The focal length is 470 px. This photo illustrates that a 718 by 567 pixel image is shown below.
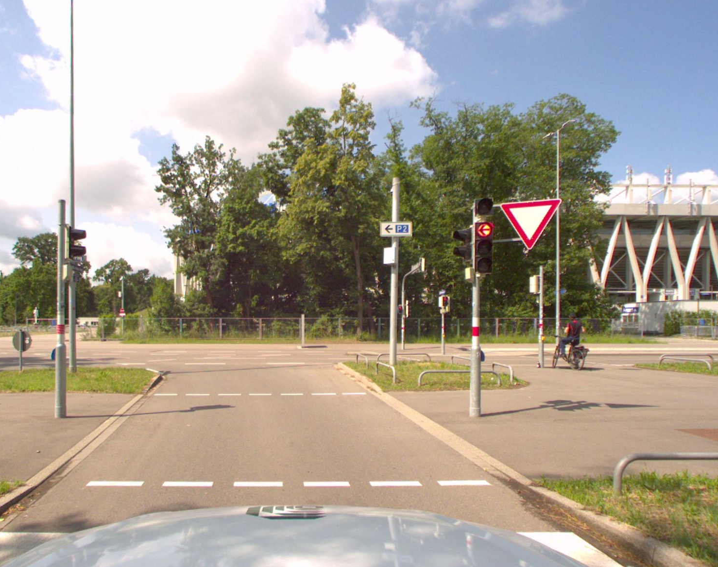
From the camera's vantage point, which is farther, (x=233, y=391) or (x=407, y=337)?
(x=407, y=337)

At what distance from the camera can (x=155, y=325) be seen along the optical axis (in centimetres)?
4045

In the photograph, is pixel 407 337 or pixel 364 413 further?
pixel 407 337

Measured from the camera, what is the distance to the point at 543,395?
10155mm

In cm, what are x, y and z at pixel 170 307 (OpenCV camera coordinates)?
(-1715, 200, 4027)

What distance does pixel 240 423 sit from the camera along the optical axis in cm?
697

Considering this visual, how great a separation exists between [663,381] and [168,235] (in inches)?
1485

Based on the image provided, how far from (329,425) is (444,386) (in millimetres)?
4732

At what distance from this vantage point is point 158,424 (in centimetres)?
666

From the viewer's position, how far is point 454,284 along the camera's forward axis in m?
48.3

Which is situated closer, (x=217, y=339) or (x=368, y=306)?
(x=217, y=339)

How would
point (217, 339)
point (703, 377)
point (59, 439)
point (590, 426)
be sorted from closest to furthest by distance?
point (59, 439) → point (590, 426) → point (703, 377) → point (217, 339)

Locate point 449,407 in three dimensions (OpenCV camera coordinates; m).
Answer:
(1.56, 2.22, 8.76)

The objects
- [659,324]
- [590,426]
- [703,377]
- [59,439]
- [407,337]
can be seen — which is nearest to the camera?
[59,439]

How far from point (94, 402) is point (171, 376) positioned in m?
4.60

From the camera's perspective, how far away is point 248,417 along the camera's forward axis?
7.40 m

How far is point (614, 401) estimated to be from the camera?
9.45 meters

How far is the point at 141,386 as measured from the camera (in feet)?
33.0

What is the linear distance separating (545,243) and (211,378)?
40.2 metres

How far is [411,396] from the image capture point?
32.3 ft

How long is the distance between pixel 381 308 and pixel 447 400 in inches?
1337

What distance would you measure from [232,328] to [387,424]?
36.8 metres

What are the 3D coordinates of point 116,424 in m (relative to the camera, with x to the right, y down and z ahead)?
(-3.76, 2.12, 6.60)
